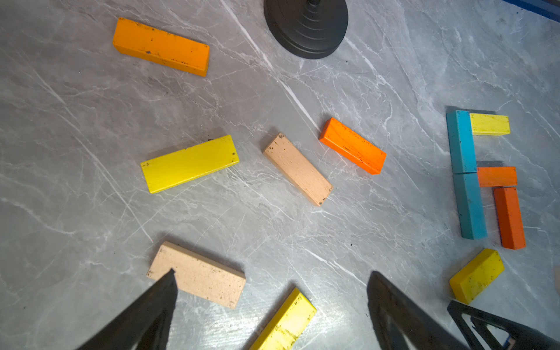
what in-plane offset gets the end effector aligned with the veined grey marble in the wrist cam view
A. left 7 inches, then down 2 inches
B. right 7 inches, then up 2 inches
C. right 7 inches, then down 2 inches
D. left 7 inches, then up 2 inches

D. left 7 inches, then up 2 inches

What is the current distance between the fingertips and the plain tan block @ (205, 278)?
A. 5 inches
B. 3 inches

A. 5 inches

Would the hand remain short of the veined grey marble following a 2 inches forward move along its axis?
A. Yes
B. No

A. Yes

Looking at this frame, should the TCP go left to align with the yellow bar @ (179, 166)?
A. Yes
B. No

A. Yes

